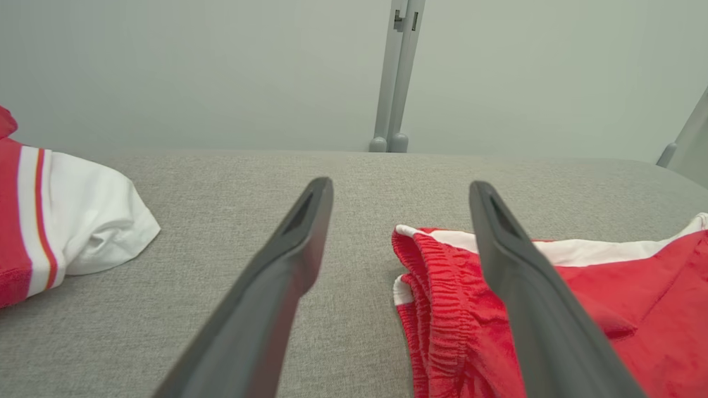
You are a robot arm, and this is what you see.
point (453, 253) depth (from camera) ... 199 millimetres
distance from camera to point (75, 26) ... 524 millimetres
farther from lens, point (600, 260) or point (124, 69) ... point (124, 69)
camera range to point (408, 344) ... 207 millimetres
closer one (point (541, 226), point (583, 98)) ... point (541, 226)
